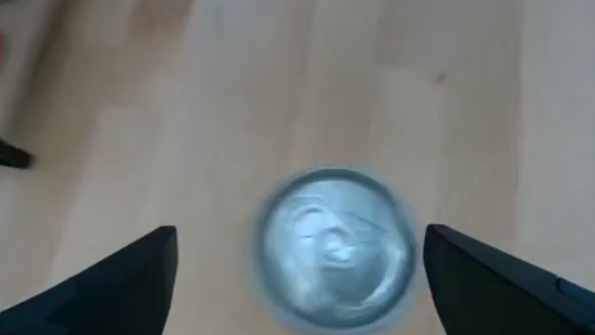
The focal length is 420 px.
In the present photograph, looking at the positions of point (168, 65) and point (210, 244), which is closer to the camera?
point (210, 244)

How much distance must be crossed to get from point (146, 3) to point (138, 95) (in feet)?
0.258

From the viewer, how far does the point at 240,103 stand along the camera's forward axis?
0.936 ft

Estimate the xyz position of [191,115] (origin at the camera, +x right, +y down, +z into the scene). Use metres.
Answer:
(-0.074, -0.036, 0.283)

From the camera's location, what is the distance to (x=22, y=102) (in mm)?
287

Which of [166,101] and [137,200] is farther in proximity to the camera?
[166,101]

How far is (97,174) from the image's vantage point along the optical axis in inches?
10.66

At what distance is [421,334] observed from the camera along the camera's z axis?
243 mm

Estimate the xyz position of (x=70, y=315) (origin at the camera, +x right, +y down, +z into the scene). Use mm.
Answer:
(-34, 22, 58)

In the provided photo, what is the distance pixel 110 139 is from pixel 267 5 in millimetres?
150

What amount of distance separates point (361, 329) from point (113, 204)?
0.173 meters

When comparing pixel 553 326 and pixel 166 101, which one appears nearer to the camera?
pixel 553 326

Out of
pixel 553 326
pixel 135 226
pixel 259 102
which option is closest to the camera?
pixel 553 326

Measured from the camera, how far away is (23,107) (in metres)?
0.285

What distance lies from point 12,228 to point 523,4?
0.383 metres

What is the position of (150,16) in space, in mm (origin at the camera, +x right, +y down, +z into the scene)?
(-112, -115, 307)

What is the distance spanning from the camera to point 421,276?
25.3cm

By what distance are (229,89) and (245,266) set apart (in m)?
0.121

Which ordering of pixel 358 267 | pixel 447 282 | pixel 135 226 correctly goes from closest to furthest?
pixel 447 282
pixel 358 267
pixel 135 226

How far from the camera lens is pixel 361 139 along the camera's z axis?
27.7 cm

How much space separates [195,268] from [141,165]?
7.9 centimetres

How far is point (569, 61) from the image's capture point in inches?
11.52

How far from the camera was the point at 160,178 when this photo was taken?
270mm
